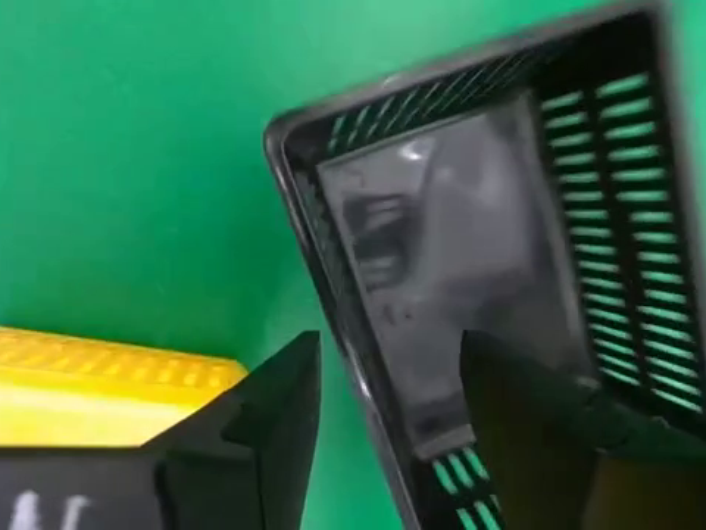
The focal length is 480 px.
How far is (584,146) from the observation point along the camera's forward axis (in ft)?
0.553

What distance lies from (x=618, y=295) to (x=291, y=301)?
12.1 cm

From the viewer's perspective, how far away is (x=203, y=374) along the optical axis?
0.155m

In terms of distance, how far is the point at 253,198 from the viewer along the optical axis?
0.175 metres

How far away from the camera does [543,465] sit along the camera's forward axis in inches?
2.79

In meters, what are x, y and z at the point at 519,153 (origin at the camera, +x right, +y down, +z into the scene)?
(0.065, -0.043, 0.187)

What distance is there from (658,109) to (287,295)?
134 mm

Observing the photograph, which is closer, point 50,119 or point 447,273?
point 50,119

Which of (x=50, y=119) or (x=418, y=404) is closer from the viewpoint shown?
(x=50, y=119)

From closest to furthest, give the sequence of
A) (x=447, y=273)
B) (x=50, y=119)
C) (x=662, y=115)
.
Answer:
1. (x=662, y=115)
2. (x=50, y=119)
3. (x=447, y=273)

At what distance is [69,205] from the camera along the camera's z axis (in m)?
0.164

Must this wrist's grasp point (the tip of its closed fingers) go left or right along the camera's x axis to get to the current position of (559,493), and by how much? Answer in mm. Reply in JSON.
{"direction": "right", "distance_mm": 20}

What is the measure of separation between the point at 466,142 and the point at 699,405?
0.391 feet

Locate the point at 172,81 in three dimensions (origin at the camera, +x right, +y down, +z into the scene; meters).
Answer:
(-0.062, -0.063, 0.164)

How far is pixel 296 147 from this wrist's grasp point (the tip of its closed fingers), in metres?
0.063

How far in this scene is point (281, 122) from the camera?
0.118 m

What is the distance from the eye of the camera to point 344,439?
0.197 metres

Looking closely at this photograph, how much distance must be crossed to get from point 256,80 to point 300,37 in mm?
22

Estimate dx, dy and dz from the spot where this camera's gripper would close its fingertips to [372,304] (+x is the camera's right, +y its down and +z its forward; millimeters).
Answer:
(-1, -4, 77)

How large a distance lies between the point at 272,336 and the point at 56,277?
0.263ft

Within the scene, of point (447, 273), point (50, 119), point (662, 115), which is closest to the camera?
point (662, 115)

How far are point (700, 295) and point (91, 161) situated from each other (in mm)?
203

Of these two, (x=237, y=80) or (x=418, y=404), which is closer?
(x=237, y=80)

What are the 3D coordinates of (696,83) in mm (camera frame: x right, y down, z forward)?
(143, -75, 199)

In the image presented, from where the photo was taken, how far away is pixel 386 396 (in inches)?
7.46

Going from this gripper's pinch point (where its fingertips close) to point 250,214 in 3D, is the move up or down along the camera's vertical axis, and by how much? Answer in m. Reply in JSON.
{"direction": "up", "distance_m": 0.038}

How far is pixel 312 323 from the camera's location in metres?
0.186
